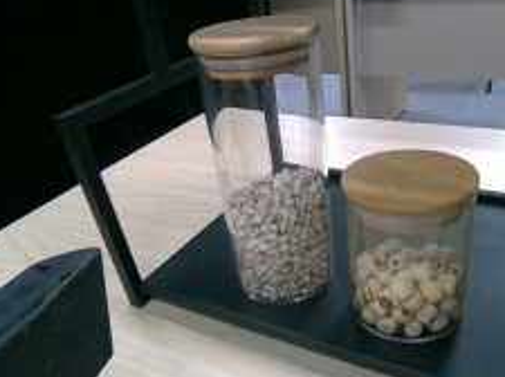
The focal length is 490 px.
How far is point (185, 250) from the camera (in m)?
0.379
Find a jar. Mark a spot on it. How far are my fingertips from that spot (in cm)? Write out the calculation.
Where the fingertips would meet: pixel (323, 262), depth ≈ 11.2 cm
Jar: pixel (409, 187), depth ≈ 23.3 cm
Forward = object depth - fingertip depth = 23.3 - 11.2 = 12.1 cm
Right of the fingertips ≈ 5.1 cm
Down from the fingertips ≈ -2.9 cm
Straight-line distance = √(forward² + right² + down²) = √(12.1² + 5.1² + (-2.9)²) = 13.4 cm
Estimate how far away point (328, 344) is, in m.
0.271
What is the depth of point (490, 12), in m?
1.601
